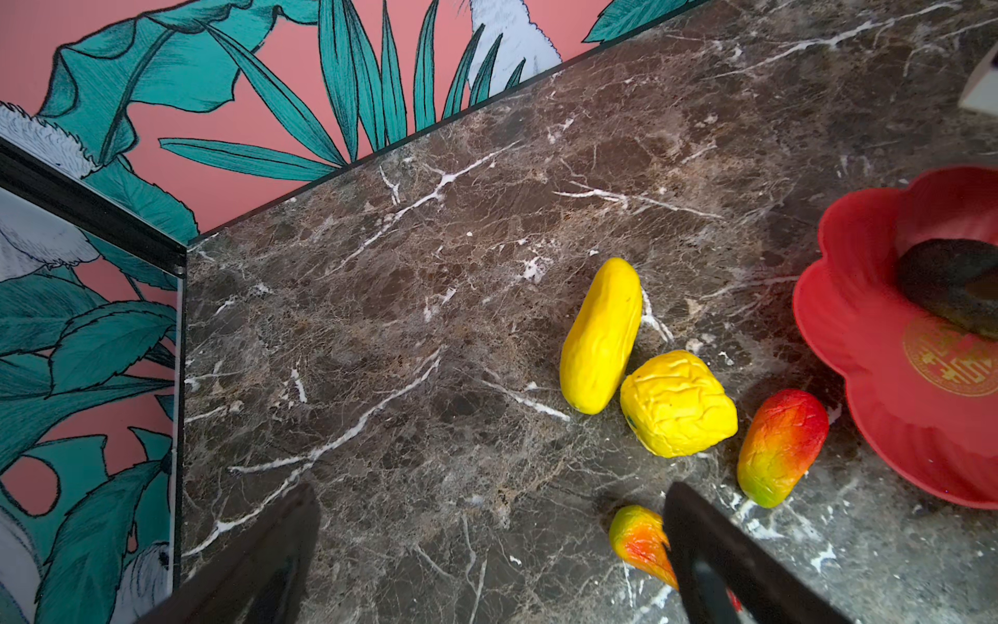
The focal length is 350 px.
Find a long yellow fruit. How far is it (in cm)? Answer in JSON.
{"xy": [599, 334], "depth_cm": 27.0}
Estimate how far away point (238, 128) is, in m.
0.420
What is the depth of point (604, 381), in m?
0.268
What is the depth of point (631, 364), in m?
0.310
